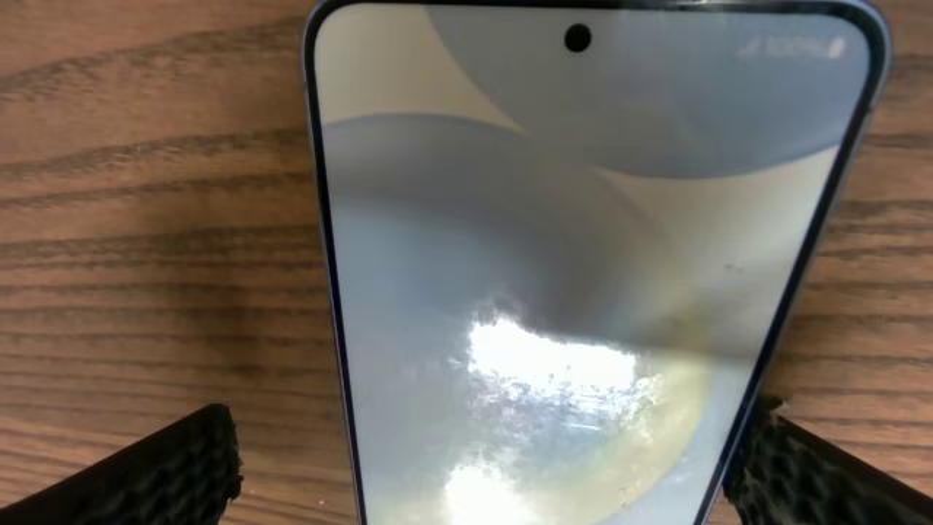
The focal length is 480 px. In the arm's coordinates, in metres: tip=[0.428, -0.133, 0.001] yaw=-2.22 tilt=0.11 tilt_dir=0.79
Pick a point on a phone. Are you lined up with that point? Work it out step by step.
Phone: pixel (585, 152)
Spot straight below the gripper: (464, 422)
Offset right in the picture ≈ 0.018 m
Offset up in the picture ≈ 0.056 m
Picture right, in the arm's axes = (cos(yaw), sin(yaw)) = (cos(-2.22), sin(-2.22)) = (-0.605, -0.797)
Picture up, in the arm's axes = (-sin(yaw), cos(yaw)) = (0.797, -0.605)
Move = offset right * picture right + offset up * picture up = 0.018 * (-0.605, -0.797) + 0.056 * (0.797, -0.605) = (0.034, -0.048) m
New position = tip + move = (0.428, -0.133) + (0.034, -0.048) = (0.462, -0.181) m
Distance to move = sqrt(0.034^2 + (-0.048)^2) = 0.059 m
Lined up (within 0.02 m)? 0.059 >= 0.02, so no
